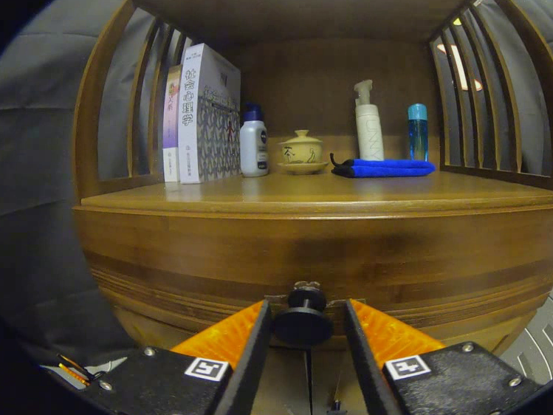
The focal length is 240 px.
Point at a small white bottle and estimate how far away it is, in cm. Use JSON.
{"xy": [255, 164], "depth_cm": 36.8}
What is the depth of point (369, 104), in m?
0.398
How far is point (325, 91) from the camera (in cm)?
46.1
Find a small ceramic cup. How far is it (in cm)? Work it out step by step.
Location: (300, 148)
Edge pixels: (280, 146), (321, 146)
Span in pixels = 321 - 280 = 41 px
True span ≈ 6.5 cm
Distance from the camera = focal length · true span / span in pixels = 240 · 6.5 / 41 = 38.0 cm
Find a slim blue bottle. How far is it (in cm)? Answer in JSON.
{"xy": [415, 111], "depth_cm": 35.9}
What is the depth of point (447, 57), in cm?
33.2
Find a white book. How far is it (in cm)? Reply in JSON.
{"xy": [208, 114], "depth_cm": 31.7}
